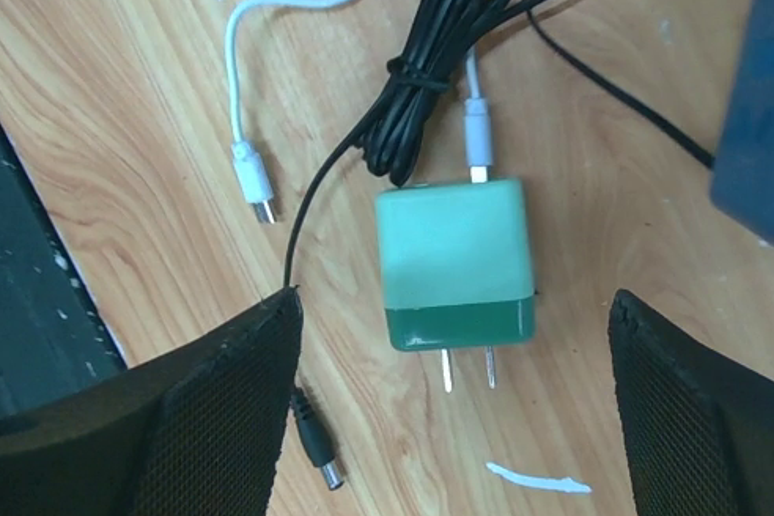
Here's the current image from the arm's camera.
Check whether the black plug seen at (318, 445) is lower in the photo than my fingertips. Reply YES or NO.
YES
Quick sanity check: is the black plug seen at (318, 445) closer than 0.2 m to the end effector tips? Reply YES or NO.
YES
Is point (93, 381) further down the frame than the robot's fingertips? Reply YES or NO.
YES
